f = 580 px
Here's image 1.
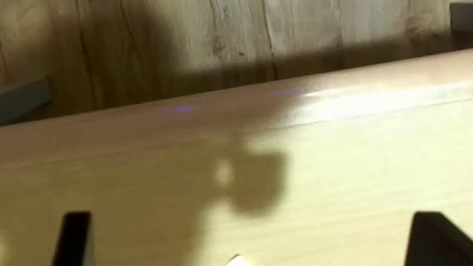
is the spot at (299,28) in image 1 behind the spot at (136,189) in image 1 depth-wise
Yes
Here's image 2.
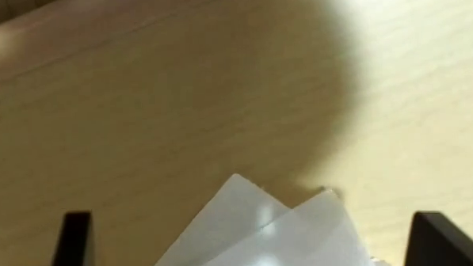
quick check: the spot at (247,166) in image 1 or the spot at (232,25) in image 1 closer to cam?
The spot at (247,166) in image 1
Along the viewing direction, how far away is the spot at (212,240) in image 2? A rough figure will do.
Approximately 299 mm
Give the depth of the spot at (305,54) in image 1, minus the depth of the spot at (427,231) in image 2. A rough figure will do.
992 mm
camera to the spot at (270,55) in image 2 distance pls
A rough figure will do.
Approximately 278 mm
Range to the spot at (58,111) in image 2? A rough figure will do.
Approximately 279 mm
